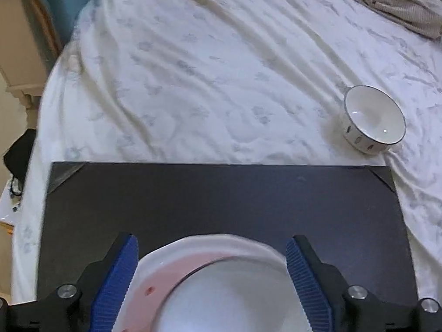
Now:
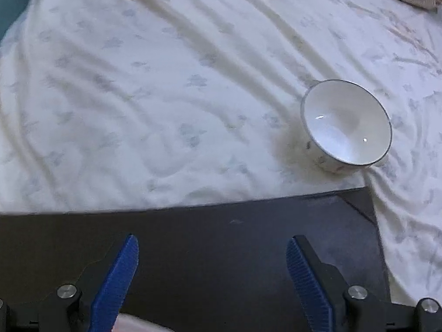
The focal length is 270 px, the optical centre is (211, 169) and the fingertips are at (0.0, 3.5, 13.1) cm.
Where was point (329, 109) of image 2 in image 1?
[360, 108]
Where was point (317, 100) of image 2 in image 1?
[352, 100]
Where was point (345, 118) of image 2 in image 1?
[371, 115]
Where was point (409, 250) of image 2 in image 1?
[421, 215]
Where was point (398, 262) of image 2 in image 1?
[414, 223]
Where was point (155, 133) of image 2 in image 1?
[235, 111]
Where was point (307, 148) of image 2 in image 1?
[347, 132]
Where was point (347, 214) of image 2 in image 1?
[374, 183]
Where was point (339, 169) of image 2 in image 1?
[369, 149]
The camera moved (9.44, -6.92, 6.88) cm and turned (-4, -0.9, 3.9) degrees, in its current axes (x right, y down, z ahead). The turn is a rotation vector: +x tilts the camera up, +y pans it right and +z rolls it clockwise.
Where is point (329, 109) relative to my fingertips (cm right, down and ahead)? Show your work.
Match in image 1: (360, 108)
Lens distortion: too large to triangulate
Estimated depth ≈ 30.7 cm
Right of the camera ≈ 14.6 cm
Down from the camera ≈ -7.4 cm
From the fingertips = (right, down, depth) − fingertips = (14.6, -7.4, 30.7) − (0.0, 3.5, 13.1) = (14.6, -10.9, 17.6) cm
If I closed now, would that point be between the fingertips? no
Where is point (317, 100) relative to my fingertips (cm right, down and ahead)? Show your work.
Match in image 1: (352, 100)
Lens distortion: too large to triangulate
Estimated depth ≈ 28.8 cm
Right of the camera ≈ 12.3 cm
Down from the camera ≈ -8.0 cm
From the fingertips = (right, down, depth) − fingertips = (12.3, -8.0, 28.8) − (0.0, 3.5, 13.1) = (12.3, -11.5, 15.7) cm
If I closed now, would that point be between the fingertips? no
